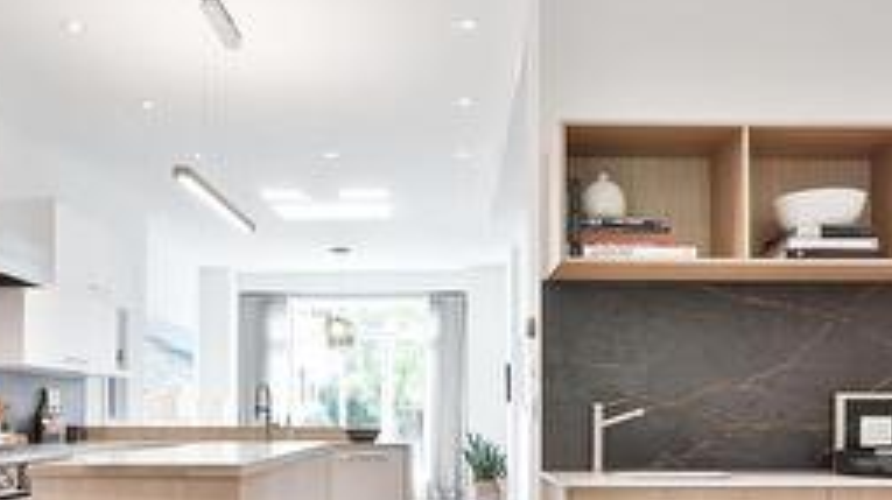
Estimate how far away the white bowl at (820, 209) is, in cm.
310.2
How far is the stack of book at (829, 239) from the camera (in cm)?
306.1
